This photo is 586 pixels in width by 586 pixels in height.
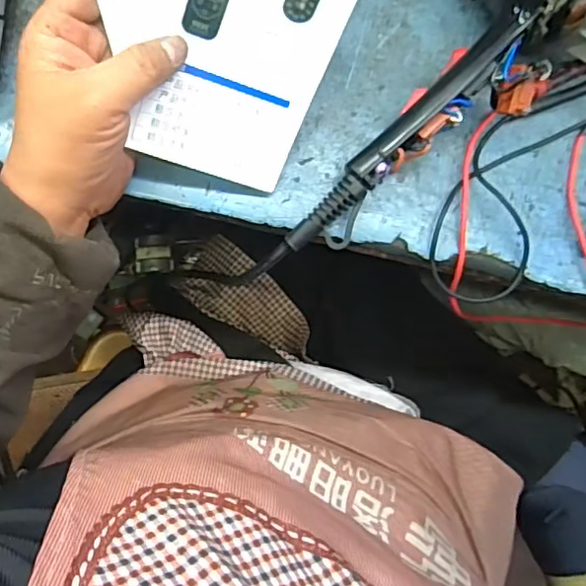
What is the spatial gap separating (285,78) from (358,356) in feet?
1.05

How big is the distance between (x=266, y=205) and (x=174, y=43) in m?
0.12

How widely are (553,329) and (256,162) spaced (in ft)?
2.44

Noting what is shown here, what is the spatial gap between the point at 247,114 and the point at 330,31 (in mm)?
64

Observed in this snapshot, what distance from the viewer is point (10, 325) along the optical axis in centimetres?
30.8

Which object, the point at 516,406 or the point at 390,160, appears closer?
the point at 390,160

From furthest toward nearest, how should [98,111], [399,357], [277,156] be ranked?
[399,357]
[277,156]
[98,111]

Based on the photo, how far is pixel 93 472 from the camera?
24.6 cm

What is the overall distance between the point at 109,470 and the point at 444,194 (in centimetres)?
26.4

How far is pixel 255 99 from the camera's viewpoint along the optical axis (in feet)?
1.10

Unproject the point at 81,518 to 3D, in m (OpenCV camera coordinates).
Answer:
(-0.083, 0.087, 0.213)

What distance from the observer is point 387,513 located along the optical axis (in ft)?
1.09

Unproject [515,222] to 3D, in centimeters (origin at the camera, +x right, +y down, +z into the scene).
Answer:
(13.3, -4.6, 38.6)

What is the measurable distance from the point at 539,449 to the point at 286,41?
1.492ft

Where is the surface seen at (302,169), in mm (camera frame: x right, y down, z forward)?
(2, -81, 374)

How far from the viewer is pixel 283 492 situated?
0.28m

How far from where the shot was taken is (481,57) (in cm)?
34.8

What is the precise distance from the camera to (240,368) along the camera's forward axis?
1.578ft

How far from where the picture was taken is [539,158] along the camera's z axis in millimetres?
401

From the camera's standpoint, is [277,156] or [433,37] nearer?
[277,156]

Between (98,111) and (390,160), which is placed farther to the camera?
(390,160)

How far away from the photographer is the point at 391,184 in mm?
383

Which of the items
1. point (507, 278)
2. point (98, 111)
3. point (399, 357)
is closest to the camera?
point (98, 111)
